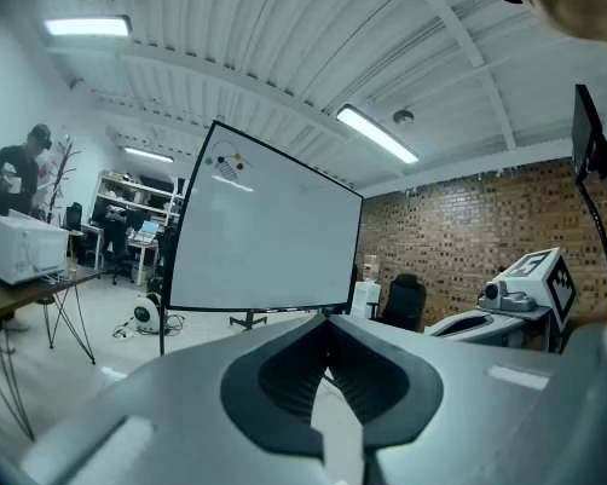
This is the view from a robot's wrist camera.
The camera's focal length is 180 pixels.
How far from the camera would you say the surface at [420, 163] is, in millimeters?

About 2448 mm from the camera.

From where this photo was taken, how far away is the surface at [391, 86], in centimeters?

About 132.5 cm from the camera.

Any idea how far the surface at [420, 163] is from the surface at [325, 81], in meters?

I get 1.991 m.

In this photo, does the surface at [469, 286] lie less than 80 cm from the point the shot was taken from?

No.

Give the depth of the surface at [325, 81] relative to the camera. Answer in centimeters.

It's roughly 149.1 cm from the lens.

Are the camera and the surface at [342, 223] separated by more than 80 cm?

Yes.

